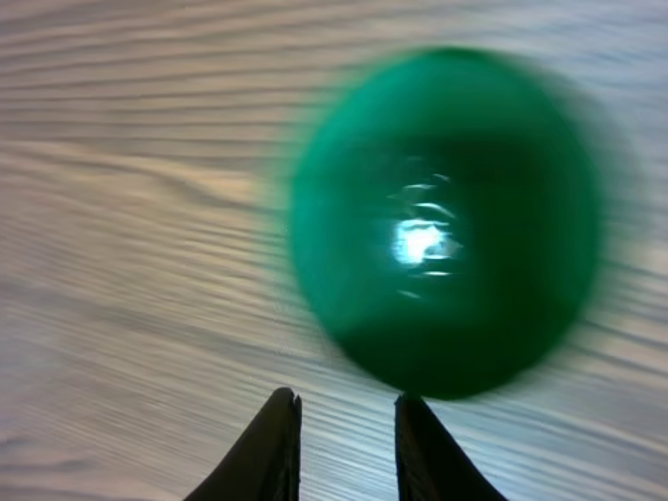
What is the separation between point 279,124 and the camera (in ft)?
0.586

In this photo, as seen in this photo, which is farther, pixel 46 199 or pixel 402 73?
pixel 46 199

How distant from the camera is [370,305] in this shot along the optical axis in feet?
0.559

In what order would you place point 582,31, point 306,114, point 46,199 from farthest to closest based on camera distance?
point 46,199 > point 306,114 > point 582,31

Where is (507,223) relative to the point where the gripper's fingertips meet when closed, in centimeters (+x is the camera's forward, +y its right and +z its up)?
(5.3, 5.3, 4.3)

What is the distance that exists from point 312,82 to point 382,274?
0.077m

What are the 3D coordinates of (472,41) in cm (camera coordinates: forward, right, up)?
(15.0, 4.7, 7.1)

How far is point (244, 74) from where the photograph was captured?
18.0cm

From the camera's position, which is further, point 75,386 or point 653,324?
point 75,386

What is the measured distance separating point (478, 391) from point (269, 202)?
0.361 feet

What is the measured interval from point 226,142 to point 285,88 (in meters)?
0.034

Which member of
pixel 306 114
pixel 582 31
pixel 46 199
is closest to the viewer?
pixel 582 31

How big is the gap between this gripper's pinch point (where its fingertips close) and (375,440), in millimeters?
103

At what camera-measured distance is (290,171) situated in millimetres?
180

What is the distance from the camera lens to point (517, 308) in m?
0.152

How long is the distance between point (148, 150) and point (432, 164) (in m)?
0.125

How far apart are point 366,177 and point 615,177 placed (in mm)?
83

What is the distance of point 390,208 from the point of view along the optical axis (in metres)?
0.160

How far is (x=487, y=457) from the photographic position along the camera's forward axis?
171mm

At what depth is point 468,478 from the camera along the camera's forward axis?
0.198ft

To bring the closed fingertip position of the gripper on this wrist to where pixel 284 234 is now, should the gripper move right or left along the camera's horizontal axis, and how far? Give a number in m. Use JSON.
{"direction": "left", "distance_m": 0.025}

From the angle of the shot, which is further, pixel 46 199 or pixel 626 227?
pixel 46 199

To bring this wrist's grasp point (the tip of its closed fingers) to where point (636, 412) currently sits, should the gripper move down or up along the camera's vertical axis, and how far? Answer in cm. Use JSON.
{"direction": "down", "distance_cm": 2.2}

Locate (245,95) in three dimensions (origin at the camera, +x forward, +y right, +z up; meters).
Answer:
(0.181, -0.035, 0.062)

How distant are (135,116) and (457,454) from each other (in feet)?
0.630

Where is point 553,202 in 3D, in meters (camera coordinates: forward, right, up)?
(0.143, 0.072, 0.016)

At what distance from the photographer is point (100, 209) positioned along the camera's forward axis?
0.215m
